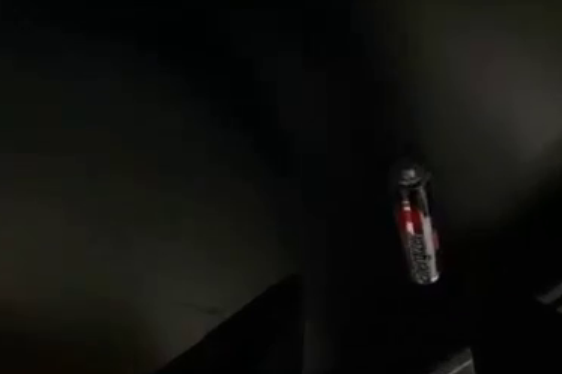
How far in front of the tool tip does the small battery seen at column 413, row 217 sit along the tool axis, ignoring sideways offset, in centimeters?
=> Moving straight along its axis, the tool tip reaches the level of the small battery seen at column 413, row 217 after 2.1 centimeters.
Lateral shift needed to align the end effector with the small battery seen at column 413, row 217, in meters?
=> Seen from the wrist camera, the small battery seen at column 413, row 217 is offset from the fingertips by 0.011 meters to the right.
